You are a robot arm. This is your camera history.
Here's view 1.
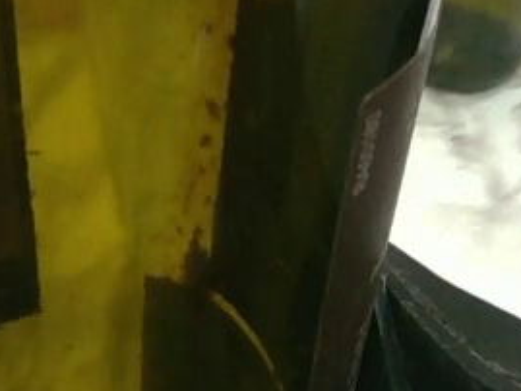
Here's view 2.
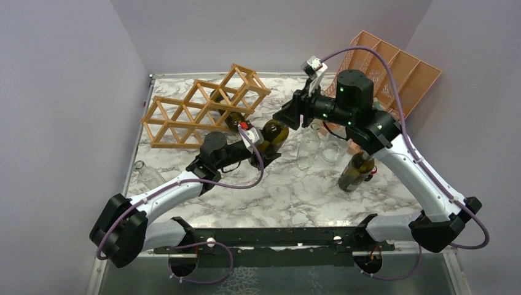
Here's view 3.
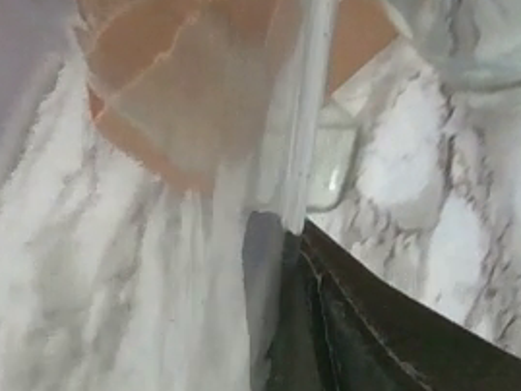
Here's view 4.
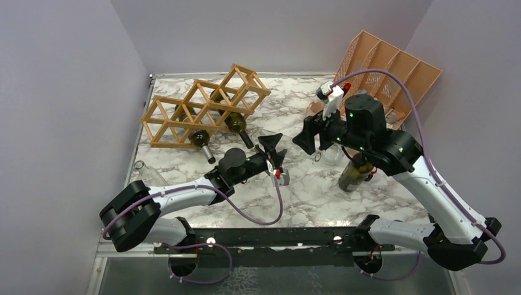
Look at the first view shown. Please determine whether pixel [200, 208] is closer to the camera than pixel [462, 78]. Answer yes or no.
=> yes
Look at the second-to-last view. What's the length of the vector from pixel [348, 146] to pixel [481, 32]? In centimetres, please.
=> 9.7 cm
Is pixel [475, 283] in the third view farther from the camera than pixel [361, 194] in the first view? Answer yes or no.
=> yes
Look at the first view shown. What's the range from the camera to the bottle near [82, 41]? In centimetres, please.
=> 5.8 cm
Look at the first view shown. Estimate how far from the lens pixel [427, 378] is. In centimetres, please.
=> 9.9 cm
